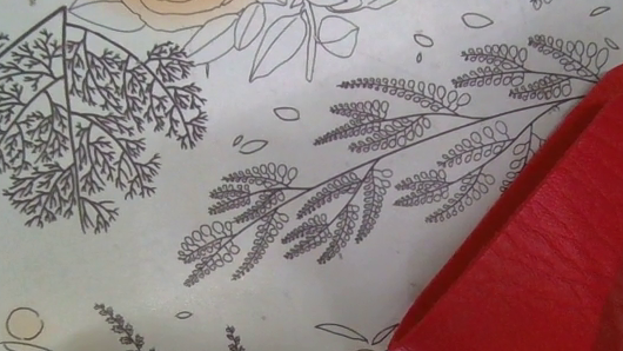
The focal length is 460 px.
### If the wallet were exchanged with the pale whitish pocket leaf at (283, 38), would the wallet have to travel leftward in the camera's view?
yes

### Which way, right or left, would the pale whitish pocket leaf travel in the picture if someone kicked it straight away from the wallet?
left

